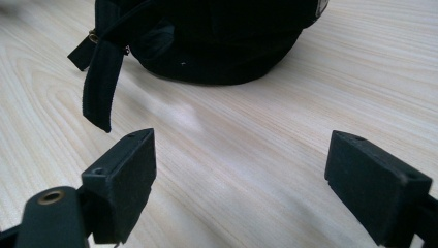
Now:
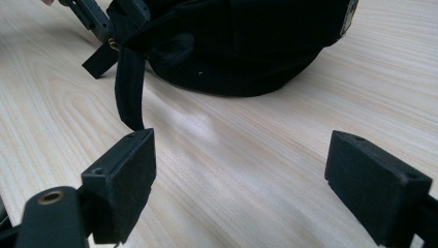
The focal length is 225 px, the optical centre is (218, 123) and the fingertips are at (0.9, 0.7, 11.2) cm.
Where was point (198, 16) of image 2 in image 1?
[175, 2]
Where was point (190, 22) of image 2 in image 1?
[168, 8]
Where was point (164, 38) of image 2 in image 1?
[144, 29]
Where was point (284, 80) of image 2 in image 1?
[267, 67]
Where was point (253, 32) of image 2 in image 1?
[230, 16]
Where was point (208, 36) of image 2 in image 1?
[187, 22]
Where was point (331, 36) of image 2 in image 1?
[307, 17]
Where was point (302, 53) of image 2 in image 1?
[280, 36]
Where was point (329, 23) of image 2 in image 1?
[303, 2]
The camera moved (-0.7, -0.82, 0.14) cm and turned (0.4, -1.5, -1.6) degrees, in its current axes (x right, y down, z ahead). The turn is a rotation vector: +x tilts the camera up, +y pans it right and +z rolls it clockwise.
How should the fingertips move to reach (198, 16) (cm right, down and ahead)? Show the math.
Same point in image 1: (175, 2)
Lens distortion: small
Without the rotation = (175, 2) rotated by (-0.4, 1.5, 1.6) degrees = (185, 3)
Parallax in x = 185 - 198 = -13 px
Pixels from centre = 185 - 218 = -33 px
Depth = (focal length * move right - pixels from centre * move ahead) / parallax = (225 * (-0.7) - (-33) * 0.14) / (-13) = (-157.5 - (-4.62)) / (-13) = -152.88 / (-13) = 11.8 cm
Right of the camera = (x - centre x) * depth / focal length = (198 - 218) * 11.8 / 225 = -1.0 cm
Down from the camera = (y - centre y) * depth / focal length = (16 - 123) * 11.8 / 225 = -5.6 cm
From the fingertips = (right, down, depth) - fingertips = (-1.0, -5.6, 11.8) - (0.9, 0.7, 11.2) = (-1.9, -6.3, 0.6) cm
Between the fingers? no
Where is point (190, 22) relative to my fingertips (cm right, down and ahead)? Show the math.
Same point in image 1: (168, 8)
Lens distortion: small
Without the rotation = (168, 8) rotated by (-0.4, 1.5, 1.6) degrees = (177, 9)
Parallax in x = 177 - 190 = -13 px
Pixels from centre = 177 - 218 = -41 px
Depth = (focal length * move right - pixels from centre * move ahead) / parallax = (225 * (-0.7) - (-41) * 0.14) / (-13) = (-157.5 - (-5.74)) / (-13) = -151.76 / (-13) = 11.7 cm
Right of the camera = (x - centre x) * depth / focal length = (190 - 218) * 11.7 / 225 = -1.5 cm
Down from the camera = (y - centre y) * depth / focal length = (22 - 123) * 11.7 / 225 = -5.3 cm
From the fingertips = (right, down, depth) - fingertips = (-1.5, -5.3, 11.7) - (0.9, 0.7, 11.2) = (-2.4, -6.0, 0.5) cm
Between the fingers? no
